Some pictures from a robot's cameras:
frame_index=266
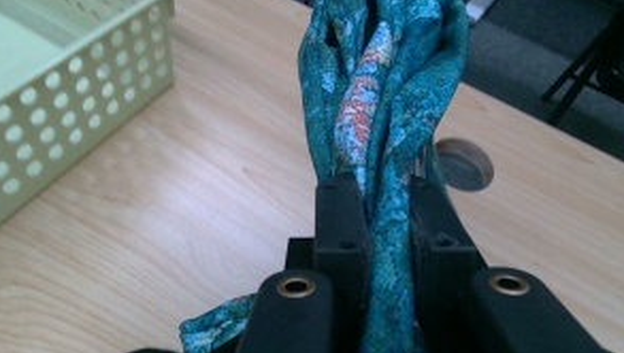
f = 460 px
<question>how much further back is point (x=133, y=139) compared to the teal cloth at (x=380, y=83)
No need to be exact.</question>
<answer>8 in</answer>
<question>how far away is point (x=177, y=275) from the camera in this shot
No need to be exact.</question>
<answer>10 in</answer>
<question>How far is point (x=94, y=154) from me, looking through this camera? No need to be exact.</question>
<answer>12 in</answer>
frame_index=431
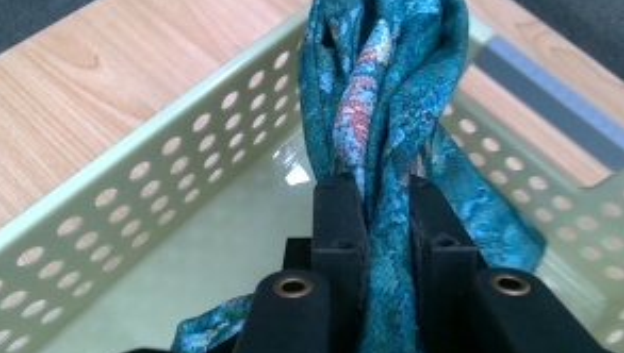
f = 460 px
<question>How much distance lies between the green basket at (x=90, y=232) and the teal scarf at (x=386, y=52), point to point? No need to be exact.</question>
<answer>5 in</answer>
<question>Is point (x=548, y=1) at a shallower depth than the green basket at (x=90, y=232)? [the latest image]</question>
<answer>Nope</answer>
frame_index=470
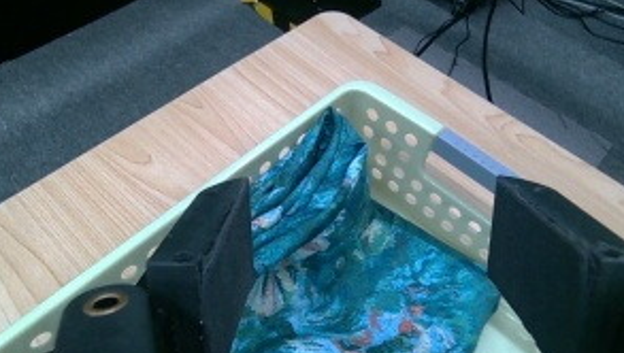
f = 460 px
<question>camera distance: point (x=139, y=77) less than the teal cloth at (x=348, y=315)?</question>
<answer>Nope</answer>
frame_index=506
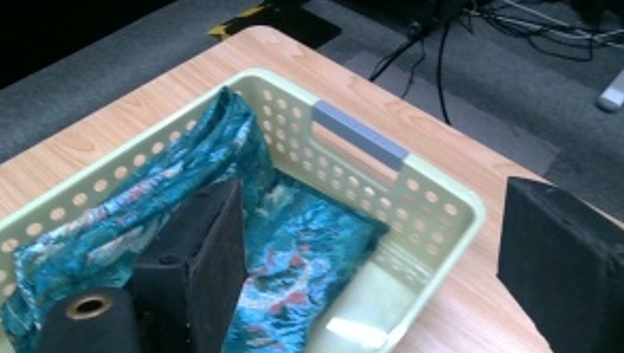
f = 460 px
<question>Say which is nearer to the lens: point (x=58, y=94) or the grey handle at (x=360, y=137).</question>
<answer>The grey handle at (x=360, y=137)</answer>
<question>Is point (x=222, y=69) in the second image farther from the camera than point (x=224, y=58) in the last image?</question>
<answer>Nope</answer>
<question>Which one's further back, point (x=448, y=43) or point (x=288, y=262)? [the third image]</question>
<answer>Point (x=448, y=43)</answer>
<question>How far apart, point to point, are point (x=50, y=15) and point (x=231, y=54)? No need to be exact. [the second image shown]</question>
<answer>39 in</answer>
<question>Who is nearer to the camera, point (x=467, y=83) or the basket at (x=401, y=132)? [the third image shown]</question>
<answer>The basket at (x=401, y=132)</answer>
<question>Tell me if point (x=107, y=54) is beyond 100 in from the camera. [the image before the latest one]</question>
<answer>Nope</answer>
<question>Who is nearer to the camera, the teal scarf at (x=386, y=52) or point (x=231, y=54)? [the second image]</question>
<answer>The teal scarf at (x=386, y=52)</answer>
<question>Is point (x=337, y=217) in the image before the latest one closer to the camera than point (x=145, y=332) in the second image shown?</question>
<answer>Nope</answer>
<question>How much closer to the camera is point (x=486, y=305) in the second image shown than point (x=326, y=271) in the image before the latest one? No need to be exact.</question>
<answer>8 in</answer>
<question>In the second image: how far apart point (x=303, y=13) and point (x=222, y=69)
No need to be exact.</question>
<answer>2 in</answer>
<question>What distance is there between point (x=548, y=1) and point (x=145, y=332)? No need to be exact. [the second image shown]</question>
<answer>55 in</answer>
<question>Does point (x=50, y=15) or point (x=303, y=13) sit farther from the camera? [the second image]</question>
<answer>Point (x=50, y=15)</answer>
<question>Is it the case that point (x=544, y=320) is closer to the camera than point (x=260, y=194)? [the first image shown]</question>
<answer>Yep</answer>
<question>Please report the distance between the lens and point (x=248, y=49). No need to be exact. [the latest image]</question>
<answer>20 in</answer>
